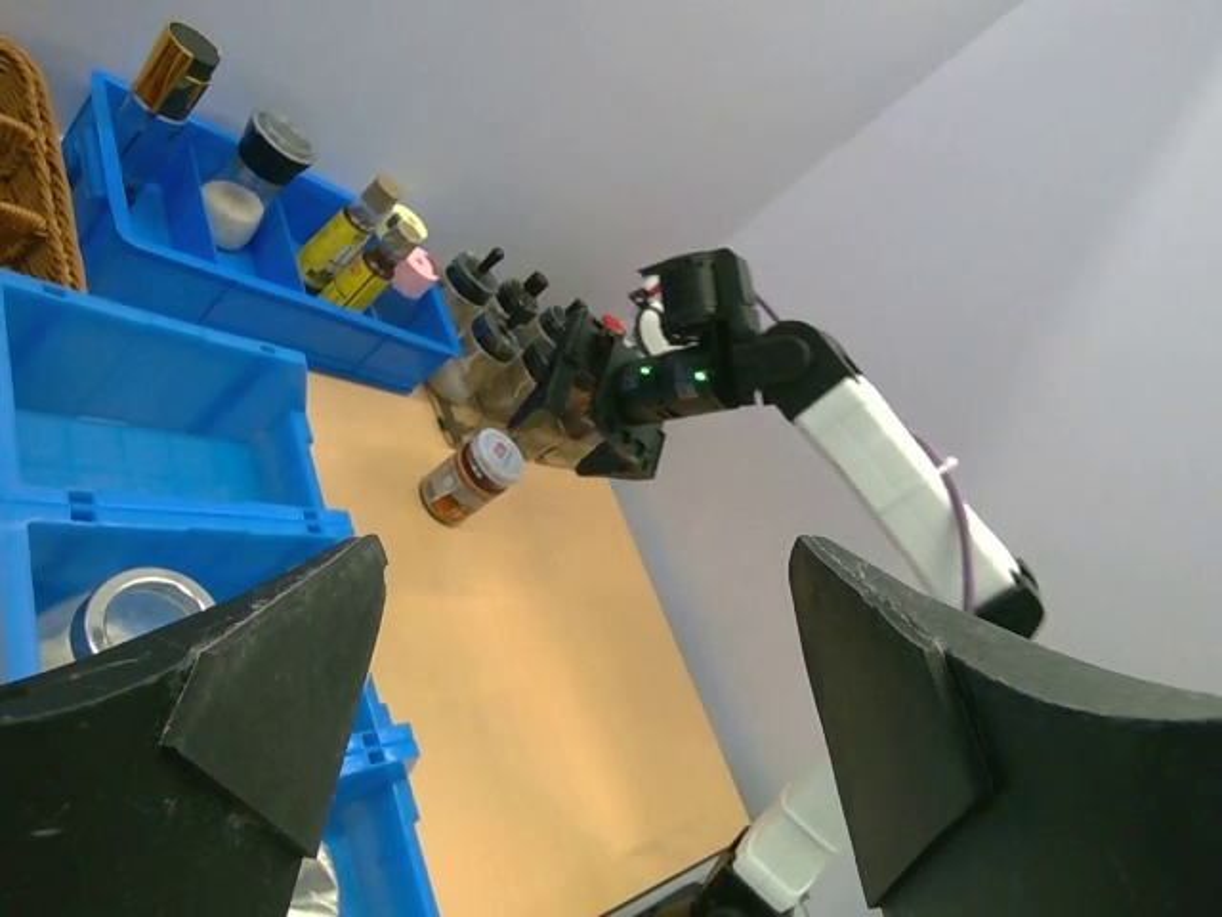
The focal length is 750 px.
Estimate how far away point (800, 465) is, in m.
0.96
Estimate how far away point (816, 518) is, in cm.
93.8
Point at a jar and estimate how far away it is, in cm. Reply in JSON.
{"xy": [273, 153], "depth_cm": 65.7}
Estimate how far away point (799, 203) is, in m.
1.04
